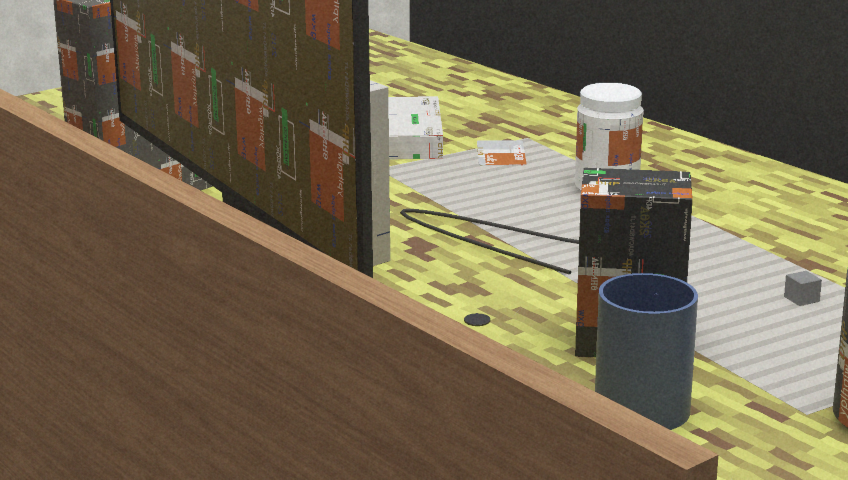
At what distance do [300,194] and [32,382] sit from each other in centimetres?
25.3

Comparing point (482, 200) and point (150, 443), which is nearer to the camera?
point (150, 443)

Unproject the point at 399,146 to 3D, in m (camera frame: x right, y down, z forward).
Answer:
(-0.028, -0.106, 1.826)

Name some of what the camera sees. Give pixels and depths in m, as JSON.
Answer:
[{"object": "monitor", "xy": [259, 107], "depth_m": 1.312}, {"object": "mug", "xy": [647, 345], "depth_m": 1.210}]

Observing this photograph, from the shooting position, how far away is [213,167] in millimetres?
1423

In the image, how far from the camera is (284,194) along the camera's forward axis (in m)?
1.305

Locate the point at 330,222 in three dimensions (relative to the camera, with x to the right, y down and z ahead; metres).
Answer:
(-0.072, -0.014, 1.241)

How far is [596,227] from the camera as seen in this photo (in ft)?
4.309

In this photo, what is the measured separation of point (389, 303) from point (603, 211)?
50.9 cm

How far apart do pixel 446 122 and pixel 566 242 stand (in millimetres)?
405

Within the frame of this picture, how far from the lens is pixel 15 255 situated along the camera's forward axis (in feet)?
3.902

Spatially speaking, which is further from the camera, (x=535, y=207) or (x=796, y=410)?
(x=535, y=207)

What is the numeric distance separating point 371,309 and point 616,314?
1.378 feet

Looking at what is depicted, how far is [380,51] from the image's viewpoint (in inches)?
88.87

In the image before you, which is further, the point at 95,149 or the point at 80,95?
the point at 80,95

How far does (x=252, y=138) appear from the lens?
1.337m

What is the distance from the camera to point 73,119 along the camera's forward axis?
1.646m

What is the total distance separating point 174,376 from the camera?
1.030 metres
